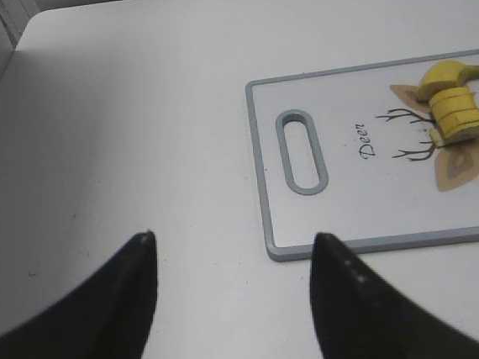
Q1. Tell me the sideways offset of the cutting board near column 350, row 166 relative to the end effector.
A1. 12 centimeters right

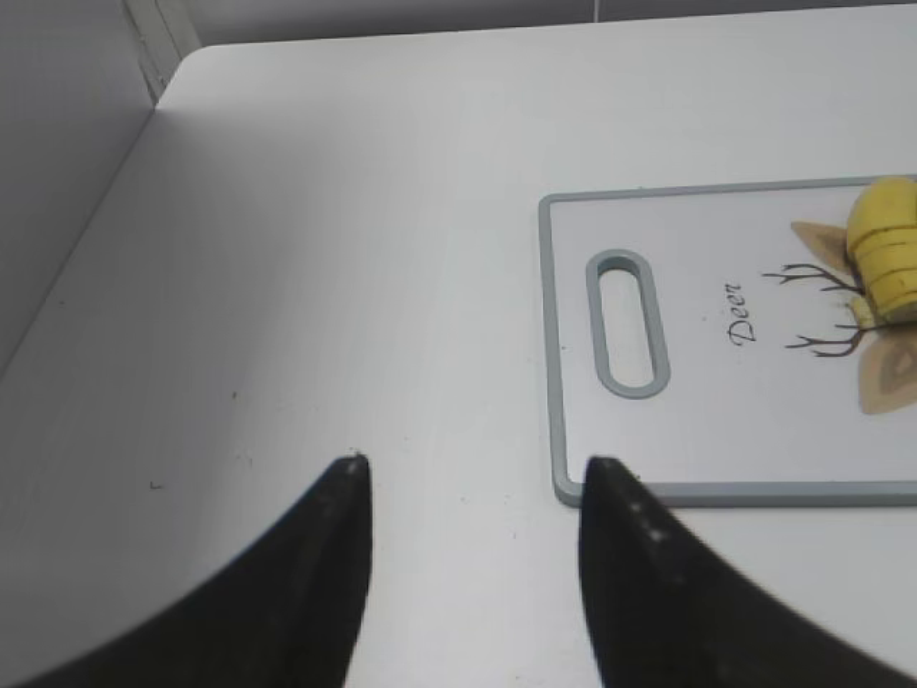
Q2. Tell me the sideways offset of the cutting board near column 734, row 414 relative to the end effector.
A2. 14 centimeters right

